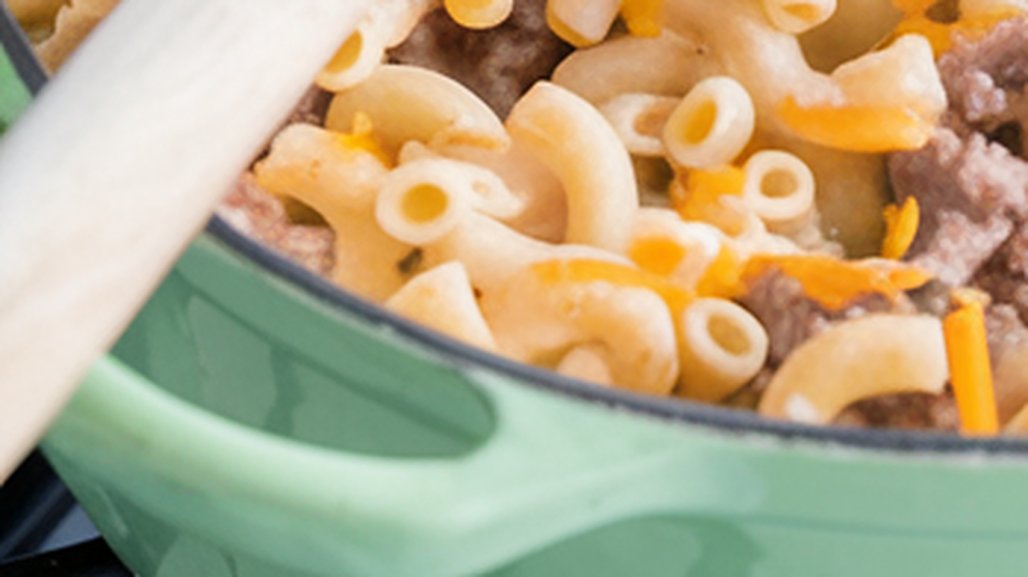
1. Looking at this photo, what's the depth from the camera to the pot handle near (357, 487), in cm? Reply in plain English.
The distance from the camera to the pot handle near (357, 487) is 57.5 cm.
